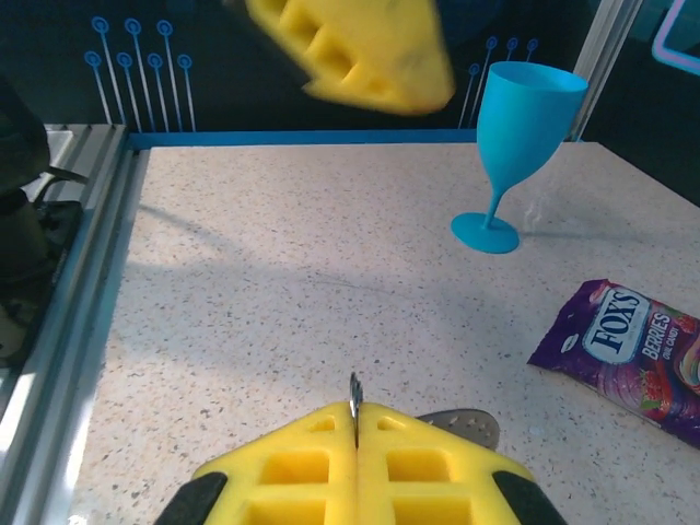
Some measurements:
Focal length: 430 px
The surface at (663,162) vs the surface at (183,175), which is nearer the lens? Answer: surface at (183,175)
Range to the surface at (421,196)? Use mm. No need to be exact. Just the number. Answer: 521
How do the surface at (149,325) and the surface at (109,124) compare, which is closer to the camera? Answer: surface at (149,325)
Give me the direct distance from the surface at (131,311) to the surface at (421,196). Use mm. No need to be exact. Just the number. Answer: 340
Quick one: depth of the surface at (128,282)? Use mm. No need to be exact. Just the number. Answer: 358
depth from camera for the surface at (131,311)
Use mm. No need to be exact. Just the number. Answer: 334
